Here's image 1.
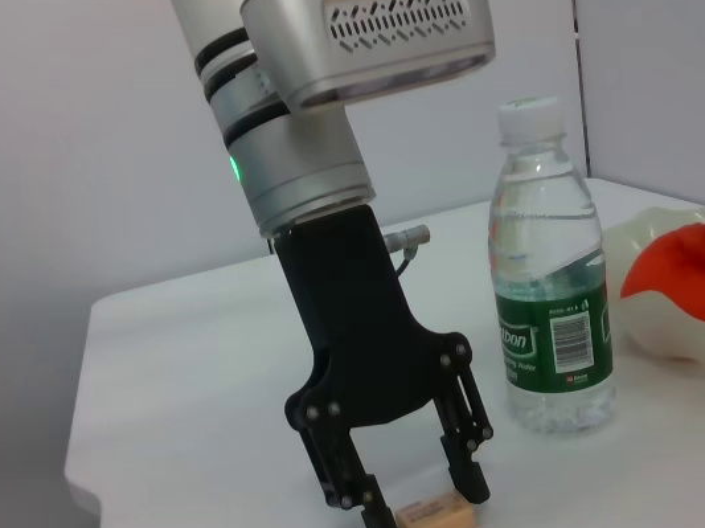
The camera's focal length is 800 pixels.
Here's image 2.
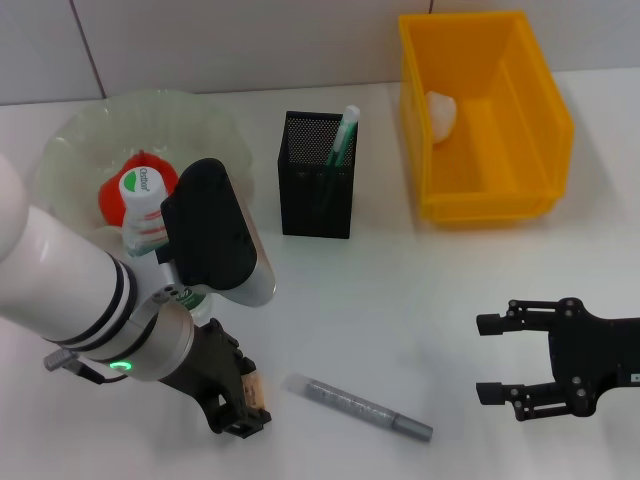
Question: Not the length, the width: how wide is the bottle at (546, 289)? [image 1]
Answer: 59 millimeters

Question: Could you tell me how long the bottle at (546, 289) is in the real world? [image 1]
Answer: 176 millimeters

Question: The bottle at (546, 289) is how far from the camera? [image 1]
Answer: 406 millimeters

